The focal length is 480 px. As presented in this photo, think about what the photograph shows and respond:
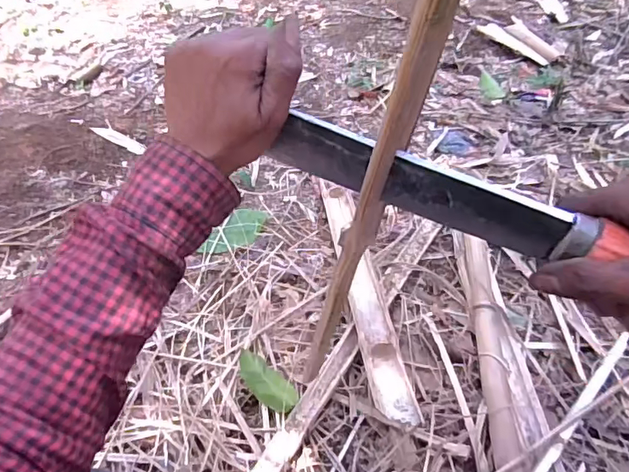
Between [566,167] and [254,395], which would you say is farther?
[566,167]

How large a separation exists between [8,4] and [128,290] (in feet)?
8.832

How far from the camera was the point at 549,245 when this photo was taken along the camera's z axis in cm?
28.2

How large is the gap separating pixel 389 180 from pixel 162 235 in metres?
0.141

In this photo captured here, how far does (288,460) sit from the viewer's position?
661 mm

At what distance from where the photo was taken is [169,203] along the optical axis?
0.282 metres

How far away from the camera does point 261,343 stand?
801mm

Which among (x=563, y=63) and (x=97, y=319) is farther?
(x=563, y=63)

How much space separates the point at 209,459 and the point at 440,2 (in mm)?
647

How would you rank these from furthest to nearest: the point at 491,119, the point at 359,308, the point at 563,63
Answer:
the point at 563,63, the point at 491,119, the point at 359,308

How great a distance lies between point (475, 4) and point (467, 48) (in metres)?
0.382

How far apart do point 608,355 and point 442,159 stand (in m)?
0.574

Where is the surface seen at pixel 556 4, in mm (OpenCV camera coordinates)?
(967, -926, 1938)

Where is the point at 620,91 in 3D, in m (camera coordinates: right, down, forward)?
(0.881, -0.420, 1.427)

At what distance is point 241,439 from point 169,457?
0.101 meters

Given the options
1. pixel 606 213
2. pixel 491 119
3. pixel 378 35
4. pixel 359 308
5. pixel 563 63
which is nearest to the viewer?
pixel 606 213

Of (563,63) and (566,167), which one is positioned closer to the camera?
(566,167)

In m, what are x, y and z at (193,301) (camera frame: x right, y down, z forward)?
(-0.221, 0.119, 0.881)

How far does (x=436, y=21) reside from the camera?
207 mm

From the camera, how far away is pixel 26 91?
1.590 metres

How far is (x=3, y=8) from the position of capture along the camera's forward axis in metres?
2.210

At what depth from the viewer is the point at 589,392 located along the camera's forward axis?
742 mm

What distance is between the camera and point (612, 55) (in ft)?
5.283
